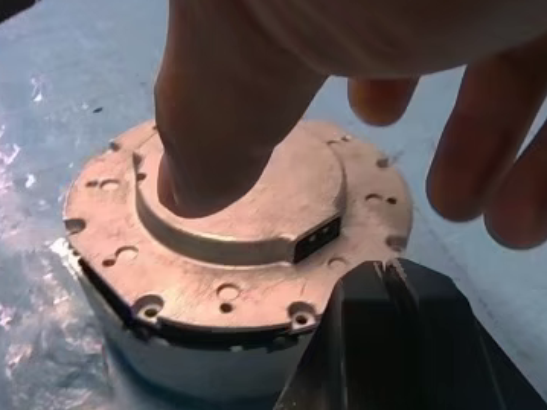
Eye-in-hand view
how far away is the spot at pixel (x=483, y=177) from the camera in this shot Approximately 0.134 metres.
Which is nearer in depth, the spot at pixel (x=98, y=112) or the spot at pixel (x=308, y=392)? The spot at pixel (x=308, y=392).
Find the distance between the spot at pixel (x=125, y=314) and the camera. Approximately 0.148 metres.
If I'm looking through this camera, how far away is the spot at pixel (x=232, y=299)? Approximately 0.144 metres.
What's the camera depth reading for the spot at pixel (x=264, y=46)? Approximately 0.074 metres.
Find the depth of the spot at pixel (x=214, y=333). Approximately 0.140 metres.
Distance from the spot at pixel (x=483, y=177) to the spot at pixel (x=308, y=392)? Approximately 0.084 metres.
